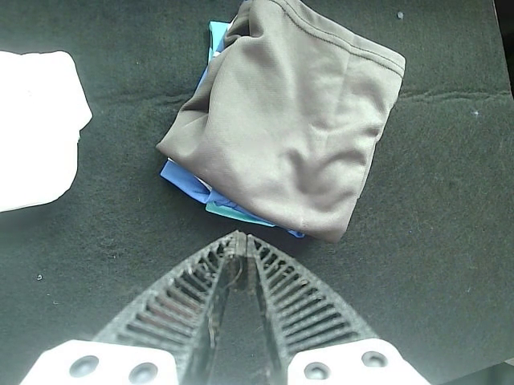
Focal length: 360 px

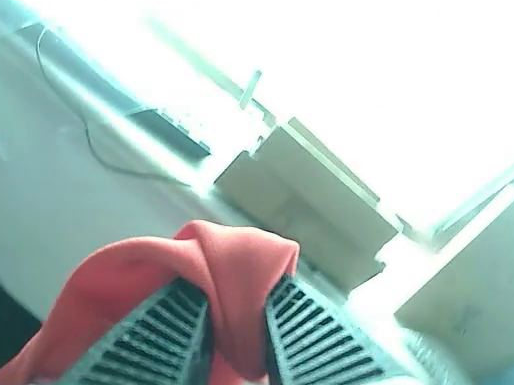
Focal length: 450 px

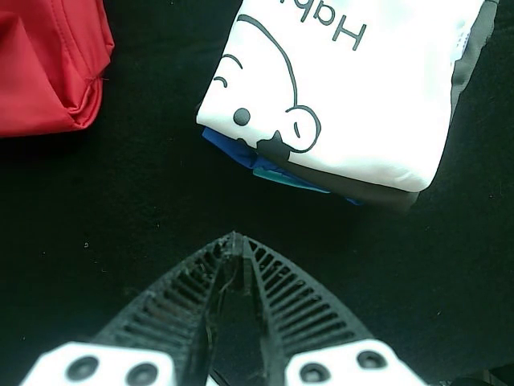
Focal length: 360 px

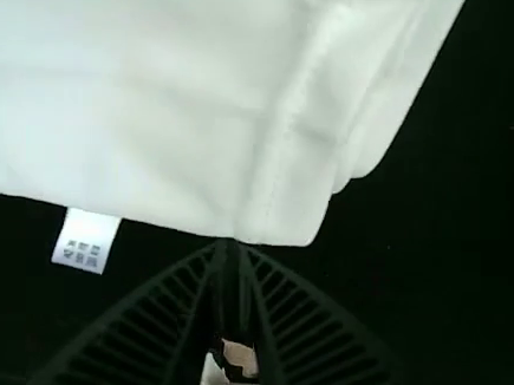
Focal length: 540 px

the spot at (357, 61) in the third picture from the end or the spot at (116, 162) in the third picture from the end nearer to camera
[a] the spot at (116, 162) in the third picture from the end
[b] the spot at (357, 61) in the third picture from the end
a
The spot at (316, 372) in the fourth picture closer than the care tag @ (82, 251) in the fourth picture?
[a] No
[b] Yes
b
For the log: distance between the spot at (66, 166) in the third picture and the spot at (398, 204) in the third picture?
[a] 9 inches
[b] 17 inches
a
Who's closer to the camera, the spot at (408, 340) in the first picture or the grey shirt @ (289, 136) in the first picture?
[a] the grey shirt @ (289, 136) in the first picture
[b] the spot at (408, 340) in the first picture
a
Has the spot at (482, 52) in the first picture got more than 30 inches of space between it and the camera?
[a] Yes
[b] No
b
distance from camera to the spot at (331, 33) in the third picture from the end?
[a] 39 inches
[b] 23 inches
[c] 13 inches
a
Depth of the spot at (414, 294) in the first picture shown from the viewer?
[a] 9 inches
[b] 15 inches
b
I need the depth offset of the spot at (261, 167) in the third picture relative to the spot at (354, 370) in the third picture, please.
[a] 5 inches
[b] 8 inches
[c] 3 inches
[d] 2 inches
b
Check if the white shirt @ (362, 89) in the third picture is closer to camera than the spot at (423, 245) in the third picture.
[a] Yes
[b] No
a
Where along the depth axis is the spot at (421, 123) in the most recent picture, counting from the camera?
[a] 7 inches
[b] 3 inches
a
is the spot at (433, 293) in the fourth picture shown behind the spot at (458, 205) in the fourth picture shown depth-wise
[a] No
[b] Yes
b
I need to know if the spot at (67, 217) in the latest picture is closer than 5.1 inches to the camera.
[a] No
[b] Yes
a
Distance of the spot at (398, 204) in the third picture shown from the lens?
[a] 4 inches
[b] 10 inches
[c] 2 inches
b
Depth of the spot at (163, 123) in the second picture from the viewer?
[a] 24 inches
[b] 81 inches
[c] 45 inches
a
